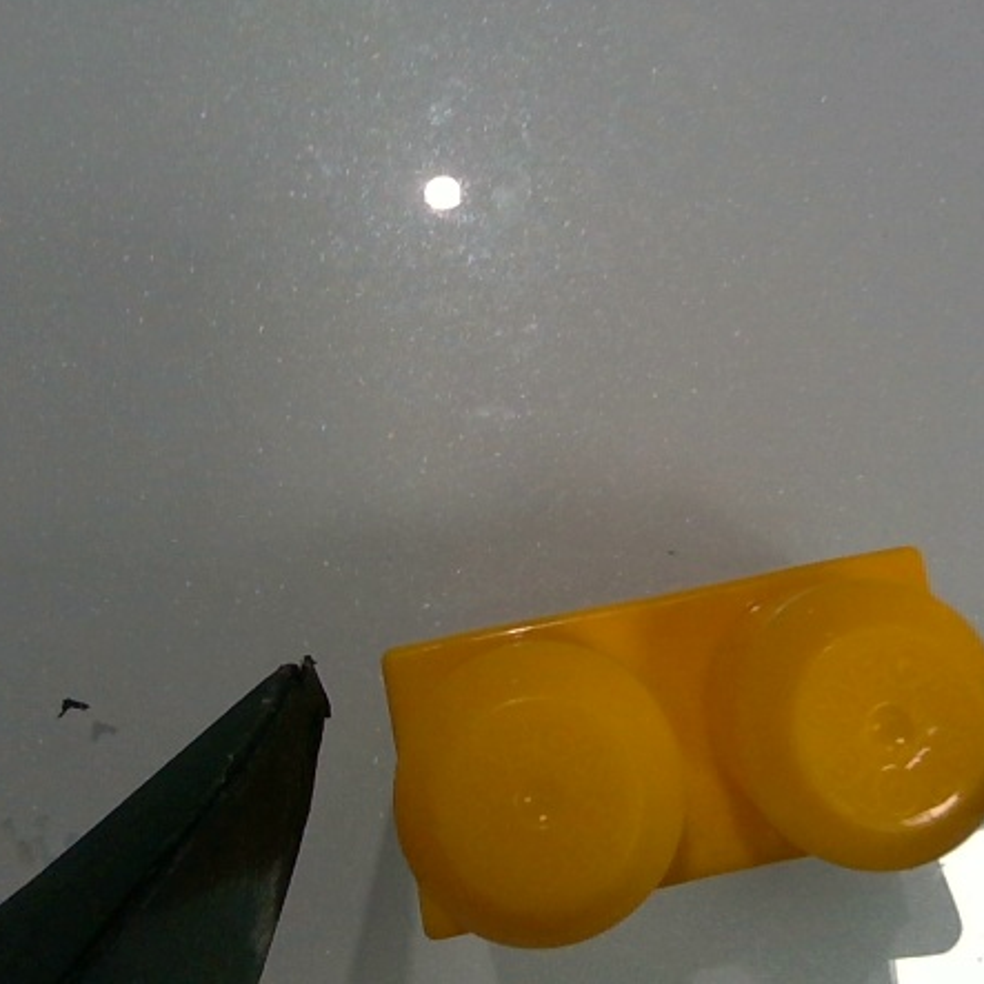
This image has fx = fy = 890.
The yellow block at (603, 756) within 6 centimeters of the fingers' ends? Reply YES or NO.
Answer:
YES.
